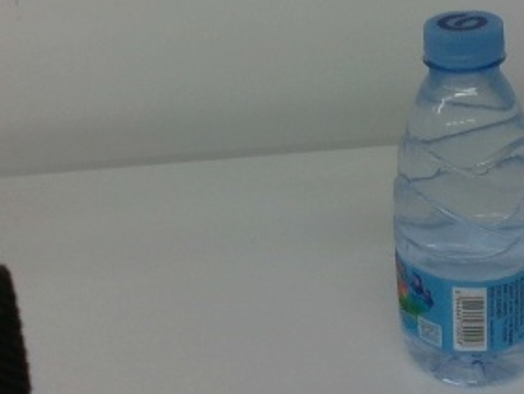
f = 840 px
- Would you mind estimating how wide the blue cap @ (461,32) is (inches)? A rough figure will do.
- 1 in.
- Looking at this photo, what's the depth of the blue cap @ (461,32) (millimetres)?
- 313 mm.
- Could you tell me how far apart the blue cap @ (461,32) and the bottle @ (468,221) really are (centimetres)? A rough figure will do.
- 8 cm.
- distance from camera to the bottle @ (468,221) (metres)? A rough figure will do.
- 0.33 m.
